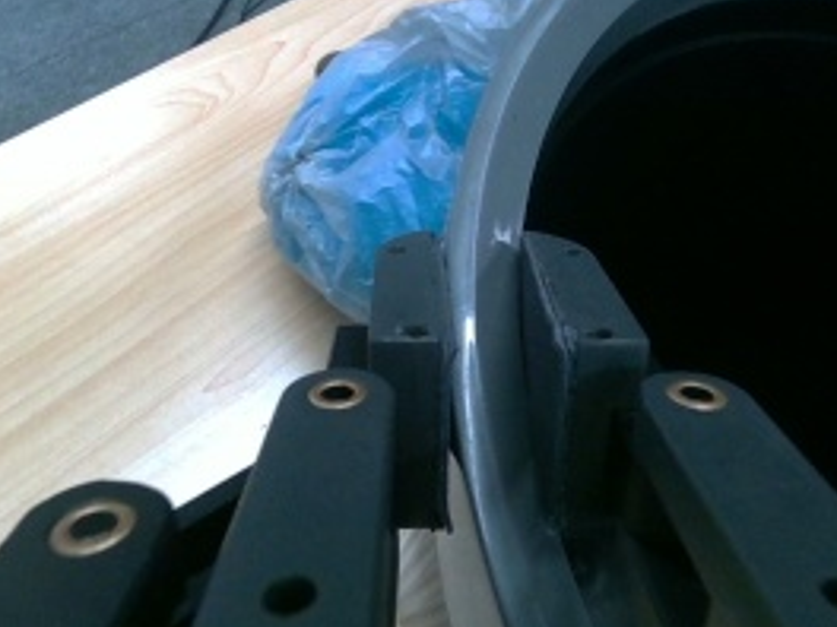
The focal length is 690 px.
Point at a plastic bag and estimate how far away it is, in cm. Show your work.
Pixel: (366, 159)
Edge pixels: (310, 284), (452, 1)
Apparent size = √((452 - 310)² + (284 - 1)²) = 317 px
True size ≈ 16.1 cm
Distance from the camera = focal length × true size / apparent size = 690 × 16.1 / 317 = 35.0 cm
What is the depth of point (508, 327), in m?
0.100
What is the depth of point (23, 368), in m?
0.364
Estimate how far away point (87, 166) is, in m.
0.428
